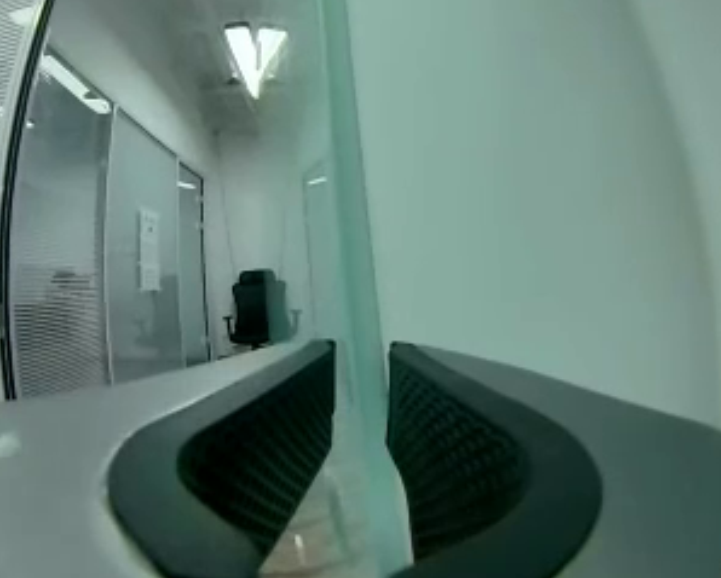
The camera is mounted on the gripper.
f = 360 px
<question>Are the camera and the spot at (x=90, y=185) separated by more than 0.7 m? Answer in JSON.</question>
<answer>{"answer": true}</answer>
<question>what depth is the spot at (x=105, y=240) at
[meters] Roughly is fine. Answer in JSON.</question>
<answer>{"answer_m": 1.8}</answer>
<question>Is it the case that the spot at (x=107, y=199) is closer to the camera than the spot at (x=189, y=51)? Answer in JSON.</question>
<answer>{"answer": true}</answer>
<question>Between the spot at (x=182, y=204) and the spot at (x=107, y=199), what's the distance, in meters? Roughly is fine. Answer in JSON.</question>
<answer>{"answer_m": 1.2}</answer>
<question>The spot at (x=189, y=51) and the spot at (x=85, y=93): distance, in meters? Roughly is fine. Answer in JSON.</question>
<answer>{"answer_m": 1.7}</answer>
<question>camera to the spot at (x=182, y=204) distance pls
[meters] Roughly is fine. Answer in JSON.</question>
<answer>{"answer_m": 3.0}</answer>
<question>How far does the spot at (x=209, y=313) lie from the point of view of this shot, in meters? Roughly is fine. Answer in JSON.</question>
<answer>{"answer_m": 3.6}</answer>
